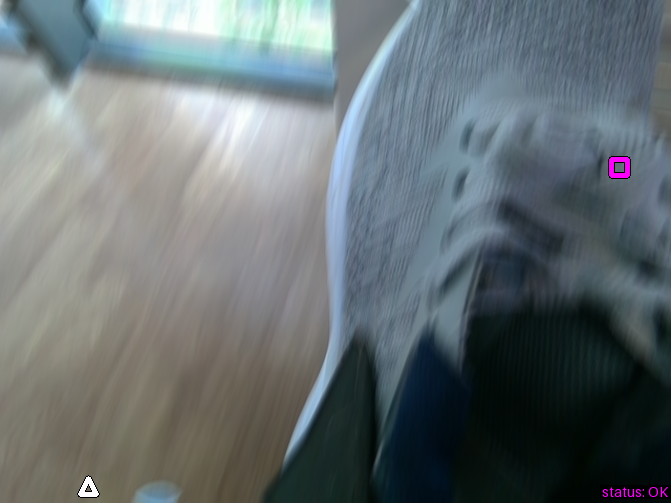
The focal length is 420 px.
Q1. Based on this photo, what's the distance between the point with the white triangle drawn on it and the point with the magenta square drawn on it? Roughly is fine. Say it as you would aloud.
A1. seventy-seven centimetres

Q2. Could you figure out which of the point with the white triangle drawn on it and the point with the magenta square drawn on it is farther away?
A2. the point with the white triangle drawn on it

